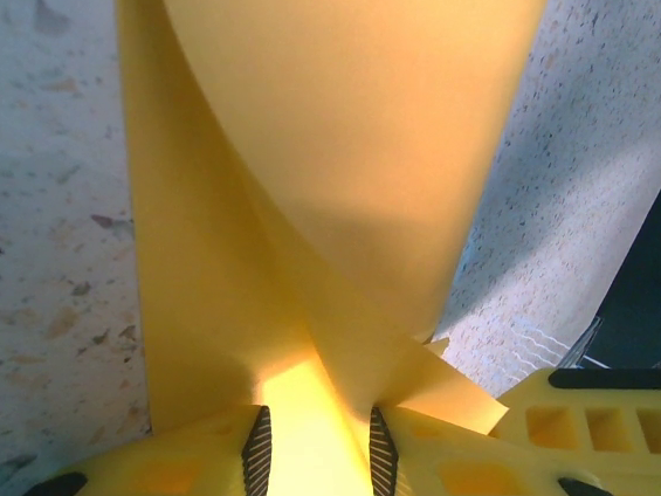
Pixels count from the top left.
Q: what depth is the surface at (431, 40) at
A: About 85 mm
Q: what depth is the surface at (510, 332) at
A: About 240 mm
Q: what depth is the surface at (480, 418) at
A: About 108 mm
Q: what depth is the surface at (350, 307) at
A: About 91 mm
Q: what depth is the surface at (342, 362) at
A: About 96 mm
